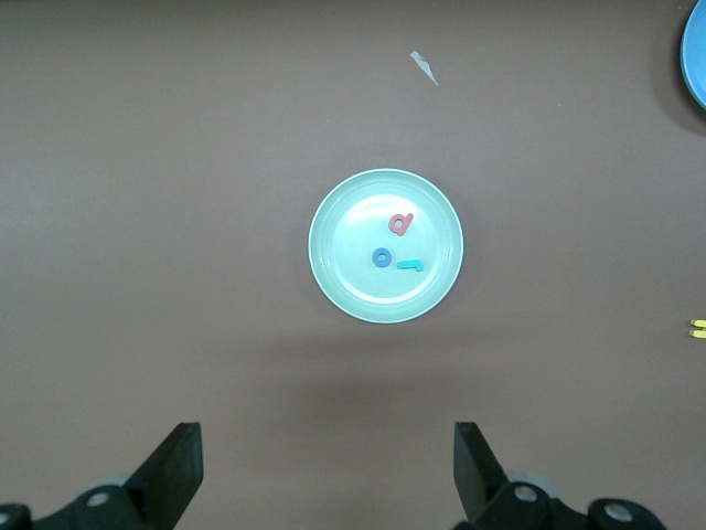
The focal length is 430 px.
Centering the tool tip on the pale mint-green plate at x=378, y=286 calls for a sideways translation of 39 millimetres to the right.
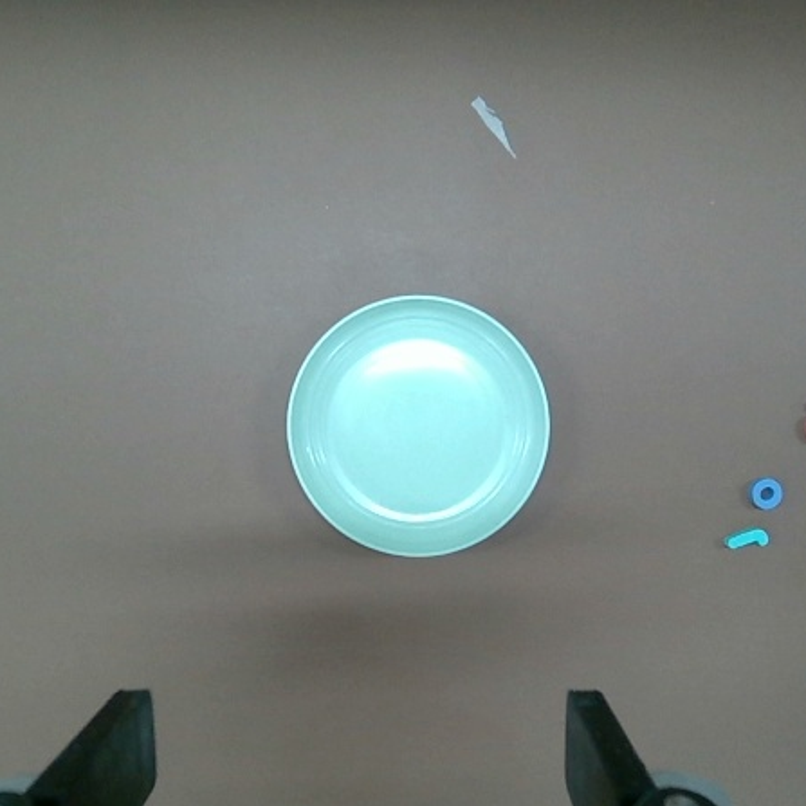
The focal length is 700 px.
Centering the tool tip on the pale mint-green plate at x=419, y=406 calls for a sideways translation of 20 millimetres to the right.
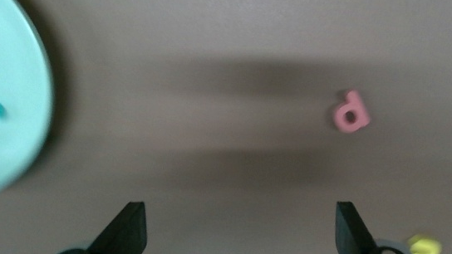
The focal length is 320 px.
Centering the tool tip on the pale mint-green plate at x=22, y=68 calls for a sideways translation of 175 millimetres to the left.
